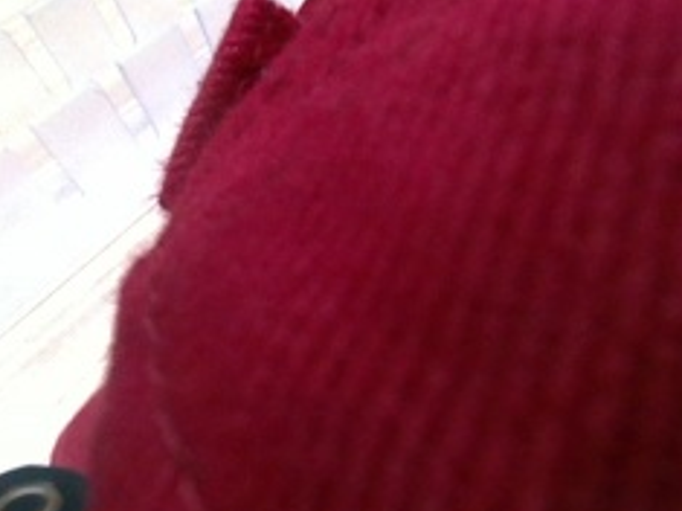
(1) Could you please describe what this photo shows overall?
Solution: A deep red, ribbed fabric that looks like corduroy fills most of the view, slightly blurred because it is so close to the camera. Behind it on the left is a bright, washed-out surface with a pale woven or tile-like pattern. A dark piece with a pale ring-like curve pokes in at the bottom left corner.
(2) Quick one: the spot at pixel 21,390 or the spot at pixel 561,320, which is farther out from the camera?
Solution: the spot at pixel 21,390
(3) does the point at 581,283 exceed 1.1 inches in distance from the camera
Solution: yes
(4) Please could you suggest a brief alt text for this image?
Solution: Blurry close-up of red ribbed fabric
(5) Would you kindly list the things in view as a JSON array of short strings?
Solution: ["deep red ribbed fabric", "pale patterned background surface", "dark piece with a pale ring-like curve"]
